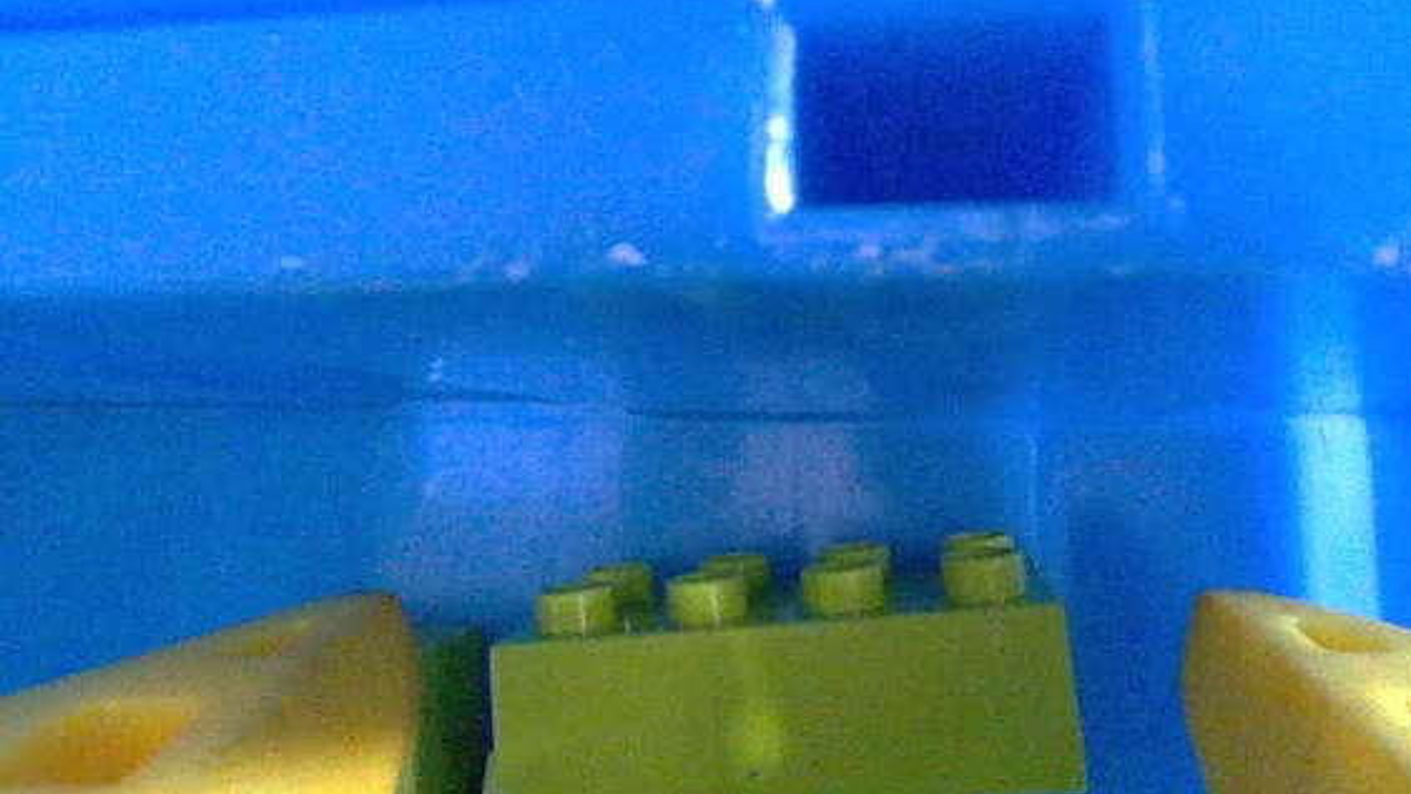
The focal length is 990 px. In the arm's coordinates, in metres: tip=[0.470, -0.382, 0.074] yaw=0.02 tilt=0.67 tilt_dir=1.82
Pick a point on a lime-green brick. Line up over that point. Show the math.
Lime-green brick: at (784, 689)
Going straight down, the gripper lands at: (815, 631)
Gap right in the image: about -0.003 m
Gap up in the image: about -0.006 m
Image right, in the arm's axes = (cos(yaw), sin(yaw)) = (cos(0.02), sin(0.02)) = (1.000, 0.020)
Image up, in the arm's axes = (-sin(yaw), cos(yaw)) = (-0.020, 1.000)
Move = gap right * image right + gap up * image up = -0.003 * (1.000, 0.020) + (-0.006) * (-0.020, 1.000) = (-0.003, -0.006) m
Target = tip + move = (0.470, -0.382) + (-0.003, -0.006) = (0.467, -0.388) m
Length of the move = sqrt((-0.003)^2 + (-0.006)^2) = 0.007 m
Lined up before moving (within 0.02 m)? 0.007 < 0.02, so yes
